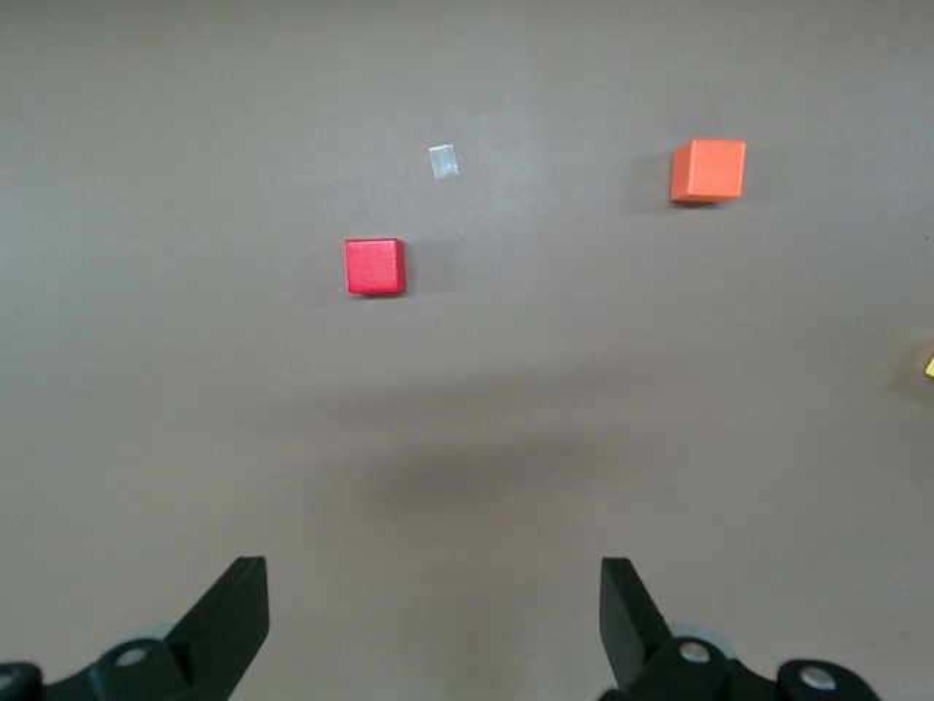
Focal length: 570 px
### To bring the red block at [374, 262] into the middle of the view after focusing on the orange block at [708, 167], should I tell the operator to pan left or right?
Left.

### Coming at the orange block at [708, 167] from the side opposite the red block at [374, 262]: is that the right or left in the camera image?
Right.

